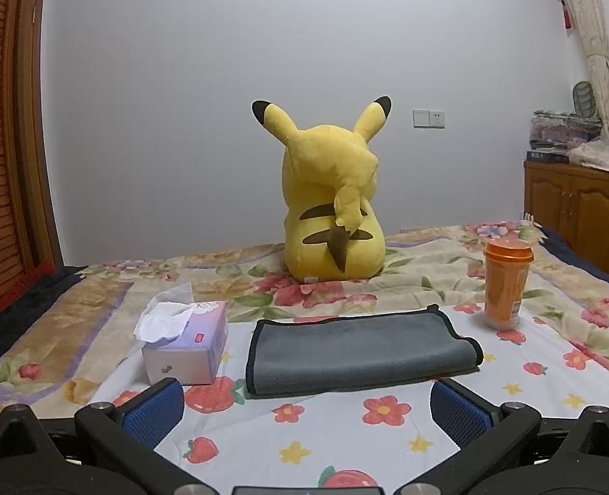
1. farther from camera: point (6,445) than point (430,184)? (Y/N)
N
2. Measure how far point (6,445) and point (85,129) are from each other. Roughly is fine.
Around 2.0 m
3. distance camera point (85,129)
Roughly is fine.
Around 1.6 m
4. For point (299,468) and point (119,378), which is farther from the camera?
Point (119,378)
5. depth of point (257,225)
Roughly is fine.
Around 1.8 m
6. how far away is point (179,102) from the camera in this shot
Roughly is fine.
Around 1.6 m
